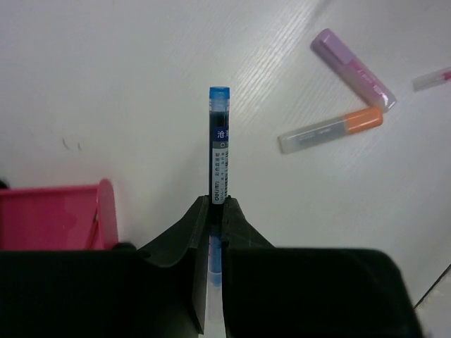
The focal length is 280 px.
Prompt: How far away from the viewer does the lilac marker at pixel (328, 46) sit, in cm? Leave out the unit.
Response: 30.0

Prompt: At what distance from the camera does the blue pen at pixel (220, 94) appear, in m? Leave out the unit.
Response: 0.124

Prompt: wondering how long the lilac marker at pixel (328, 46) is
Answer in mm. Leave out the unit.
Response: 117

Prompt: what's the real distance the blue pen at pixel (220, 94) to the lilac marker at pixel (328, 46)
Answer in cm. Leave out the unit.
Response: 23.2

